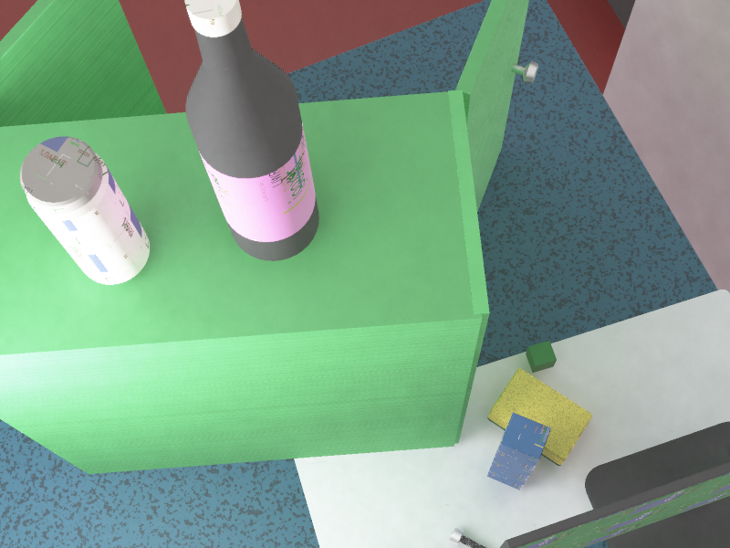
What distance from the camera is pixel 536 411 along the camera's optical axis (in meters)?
1.24

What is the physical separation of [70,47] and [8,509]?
0.60 metres

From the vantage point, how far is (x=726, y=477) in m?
0.86

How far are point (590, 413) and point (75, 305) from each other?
0.68 metres

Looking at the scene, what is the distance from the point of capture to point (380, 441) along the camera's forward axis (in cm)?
121.3

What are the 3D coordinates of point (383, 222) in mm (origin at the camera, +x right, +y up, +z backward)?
(16, 43, -844)

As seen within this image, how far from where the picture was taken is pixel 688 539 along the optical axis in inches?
47.51

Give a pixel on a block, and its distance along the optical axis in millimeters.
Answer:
[540,356], 1275 millimeters

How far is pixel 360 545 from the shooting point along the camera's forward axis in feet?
4.03

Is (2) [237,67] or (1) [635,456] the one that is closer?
(2) [237,67]

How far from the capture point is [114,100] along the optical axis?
3.673 feet

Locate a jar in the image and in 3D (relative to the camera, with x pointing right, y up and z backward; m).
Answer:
(85,209), at (-0.198, 0.046, -0.709)

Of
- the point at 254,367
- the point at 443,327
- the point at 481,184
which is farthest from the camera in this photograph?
the point at 481,184

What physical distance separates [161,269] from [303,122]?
0.592 feet

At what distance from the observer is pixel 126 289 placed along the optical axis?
0.83m

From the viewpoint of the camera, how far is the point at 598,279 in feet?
4.41

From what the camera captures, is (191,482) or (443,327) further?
(191,482)

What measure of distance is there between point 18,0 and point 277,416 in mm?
1782

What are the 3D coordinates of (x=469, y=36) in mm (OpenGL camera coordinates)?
(156, 354, -1496)
